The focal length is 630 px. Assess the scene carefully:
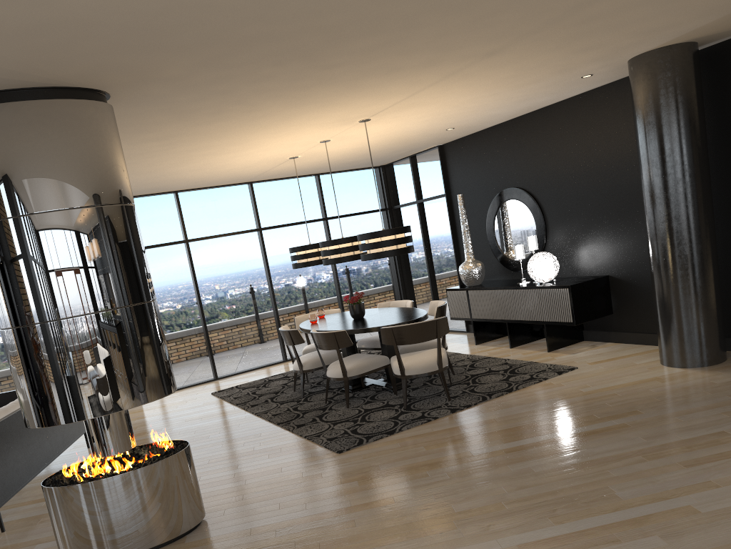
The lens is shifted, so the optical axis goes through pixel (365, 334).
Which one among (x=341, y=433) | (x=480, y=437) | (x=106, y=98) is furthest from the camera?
(x=341, y=433)

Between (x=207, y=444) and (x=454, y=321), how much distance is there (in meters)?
4.82

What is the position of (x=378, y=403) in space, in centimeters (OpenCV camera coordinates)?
(13, 68, 623)

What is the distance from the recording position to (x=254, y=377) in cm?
890

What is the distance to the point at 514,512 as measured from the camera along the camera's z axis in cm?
351

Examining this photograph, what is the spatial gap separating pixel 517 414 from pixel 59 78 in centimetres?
397

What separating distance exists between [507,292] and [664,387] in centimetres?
264

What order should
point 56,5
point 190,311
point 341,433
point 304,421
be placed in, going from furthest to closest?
point 190,311
point 304,421
point 341,433
point 56,5

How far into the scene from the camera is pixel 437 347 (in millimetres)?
5820

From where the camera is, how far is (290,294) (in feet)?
31.8

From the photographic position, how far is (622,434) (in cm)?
437

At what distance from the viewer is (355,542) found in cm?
350

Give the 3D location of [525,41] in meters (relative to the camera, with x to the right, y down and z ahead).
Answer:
(1.09, -1.99, 4.27)

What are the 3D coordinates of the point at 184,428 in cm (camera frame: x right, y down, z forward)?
(-192, 99, 670)

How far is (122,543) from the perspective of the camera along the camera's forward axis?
12.3ft

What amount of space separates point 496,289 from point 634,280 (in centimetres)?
163

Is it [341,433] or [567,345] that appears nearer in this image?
[341,433]

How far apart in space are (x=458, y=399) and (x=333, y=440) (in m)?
1.31

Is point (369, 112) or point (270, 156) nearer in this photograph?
point (369, 112)

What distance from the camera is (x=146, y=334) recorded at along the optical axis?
380cm

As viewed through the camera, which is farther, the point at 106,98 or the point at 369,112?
the point at 369,112

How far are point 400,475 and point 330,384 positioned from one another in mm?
3192

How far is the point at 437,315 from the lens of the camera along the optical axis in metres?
6.65
